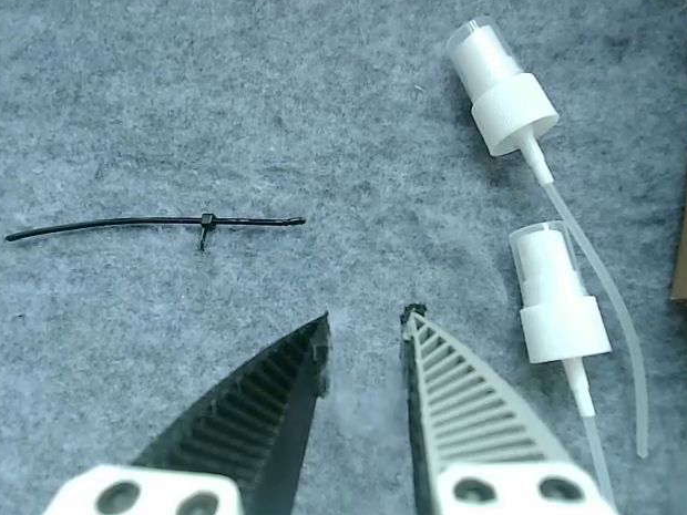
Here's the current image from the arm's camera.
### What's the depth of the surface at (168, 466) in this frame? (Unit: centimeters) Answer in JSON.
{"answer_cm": 8}

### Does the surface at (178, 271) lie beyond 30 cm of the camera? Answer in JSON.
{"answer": false}

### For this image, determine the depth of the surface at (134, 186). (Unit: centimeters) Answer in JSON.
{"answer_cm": 18}

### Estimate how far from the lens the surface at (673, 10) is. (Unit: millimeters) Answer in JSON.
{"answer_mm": 173}

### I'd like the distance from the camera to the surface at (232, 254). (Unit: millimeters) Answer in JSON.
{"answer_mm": 176}

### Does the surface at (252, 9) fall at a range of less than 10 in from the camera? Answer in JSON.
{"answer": true}

